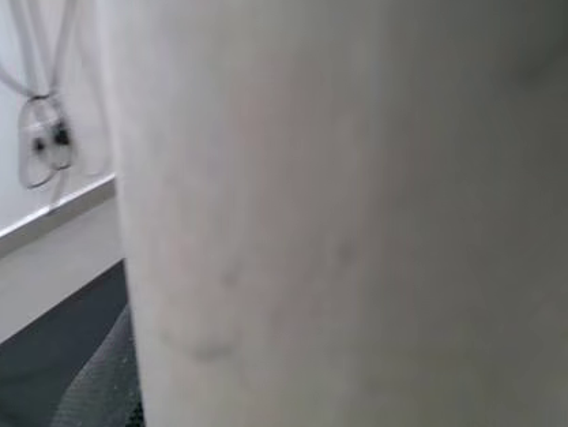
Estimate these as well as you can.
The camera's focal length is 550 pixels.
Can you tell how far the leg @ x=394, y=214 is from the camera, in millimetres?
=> 47mm
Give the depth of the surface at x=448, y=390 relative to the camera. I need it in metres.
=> 0.053m
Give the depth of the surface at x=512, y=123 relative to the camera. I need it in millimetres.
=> 43mm
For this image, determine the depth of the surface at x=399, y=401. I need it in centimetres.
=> 5.4cm
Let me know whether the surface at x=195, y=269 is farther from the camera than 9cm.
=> no
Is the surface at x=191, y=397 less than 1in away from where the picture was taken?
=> no
